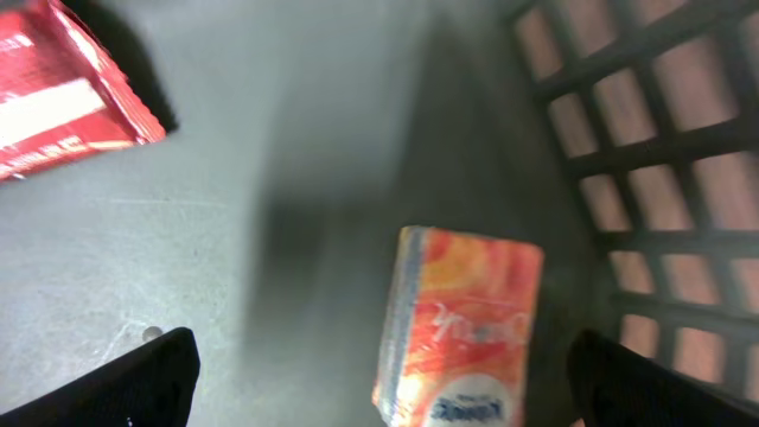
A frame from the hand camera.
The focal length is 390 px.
Would nudging the orange packet at pixel (452,375) leftward in the camera's view give it more room from the red wrapper?
A: no
B: yes
A: no
Turned upside down, would this picture show the red wrapper on the gripper's right?
A: yes
B: no
A: yes
